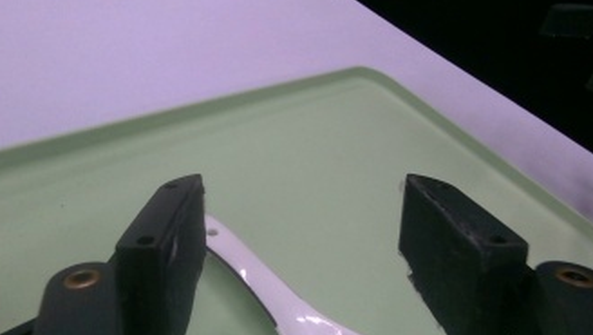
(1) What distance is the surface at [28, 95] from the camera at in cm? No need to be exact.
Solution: 21
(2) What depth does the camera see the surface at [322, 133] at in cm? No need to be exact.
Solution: 29
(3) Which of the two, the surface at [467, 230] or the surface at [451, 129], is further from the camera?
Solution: surface at [451, 129]
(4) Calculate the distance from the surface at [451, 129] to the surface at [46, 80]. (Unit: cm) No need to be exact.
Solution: 33
